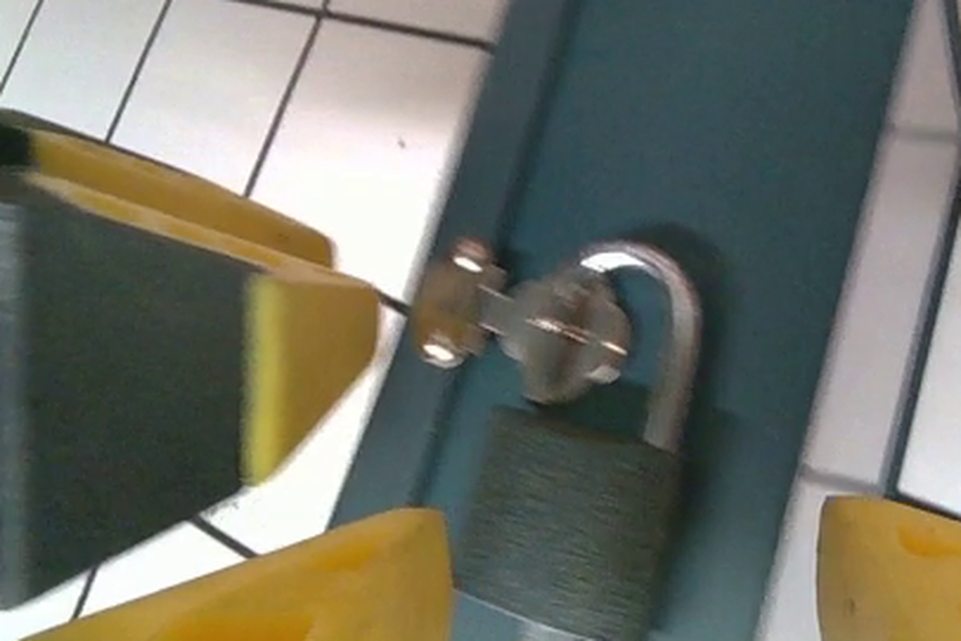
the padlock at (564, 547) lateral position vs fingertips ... left: 8 millimeters
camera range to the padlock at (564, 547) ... 136 millimeters
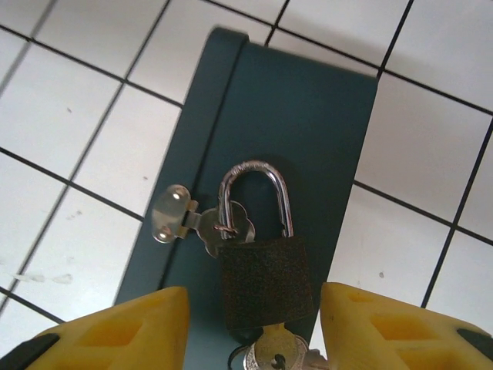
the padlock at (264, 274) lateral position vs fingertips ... right: 4 millimeters
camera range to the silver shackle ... 118 millimeters
